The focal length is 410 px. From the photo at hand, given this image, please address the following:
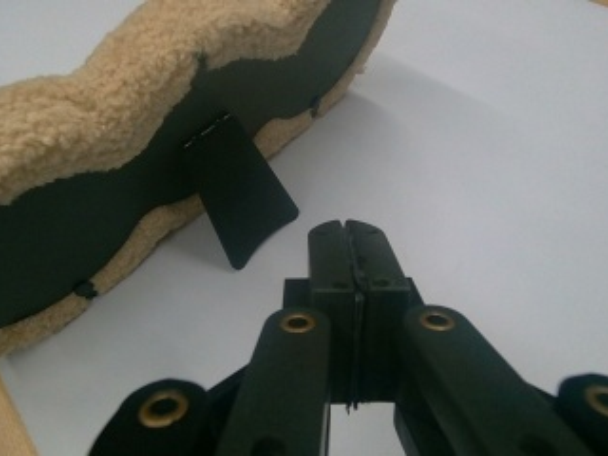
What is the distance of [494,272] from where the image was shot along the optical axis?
0.218m

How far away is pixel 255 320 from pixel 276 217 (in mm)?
59

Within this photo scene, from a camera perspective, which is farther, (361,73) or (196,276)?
(361,73)

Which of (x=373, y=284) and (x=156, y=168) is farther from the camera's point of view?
(x=156, y=168)

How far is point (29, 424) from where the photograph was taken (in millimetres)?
185

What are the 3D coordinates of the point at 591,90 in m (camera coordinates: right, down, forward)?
(0.209, -0.100, 0.296)

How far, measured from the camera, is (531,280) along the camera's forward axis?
215 millimetres

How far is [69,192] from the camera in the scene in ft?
0.492

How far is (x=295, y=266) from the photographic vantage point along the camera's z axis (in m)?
0.225

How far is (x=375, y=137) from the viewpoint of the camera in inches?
10.96

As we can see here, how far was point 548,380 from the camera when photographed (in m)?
0.187

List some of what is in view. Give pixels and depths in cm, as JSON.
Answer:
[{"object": "worktop", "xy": [521, 143], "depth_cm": 27.0}]

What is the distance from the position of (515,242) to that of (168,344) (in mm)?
193

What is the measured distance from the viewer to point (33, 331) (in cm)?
19.2

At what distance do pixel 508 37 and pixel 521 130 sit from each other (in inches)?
4.40

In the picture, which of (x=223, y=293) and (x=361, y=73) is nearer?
(x=223, y=293)

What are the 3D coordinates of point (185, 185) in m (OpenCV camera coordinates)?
(-0.061, -0.022, 0.213)

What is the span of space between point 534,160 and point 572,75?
4.03 inches
